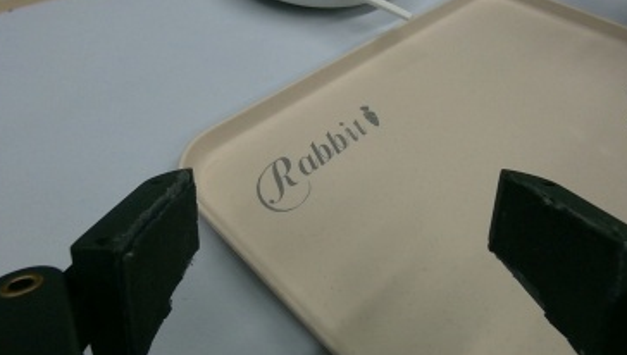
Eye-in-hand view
depth reading for the tray at 428,183 (metres):
0.217
depth reading for the spot at 281,38 (metres):
0.311
depth reading for the spot at 459,274 (metres):
0.182
depth reading for the spot at 42,76 (metres):
0.265
depth reading for the spot at 338,171 (metres):
0.220
depth reading for the spot at 503,352 (metres):
0.160
the spot at 291,331 distance to camera (metres):
0.164
the tray at 428,183 to the spot at 459,274 straight line (metres):
0.056
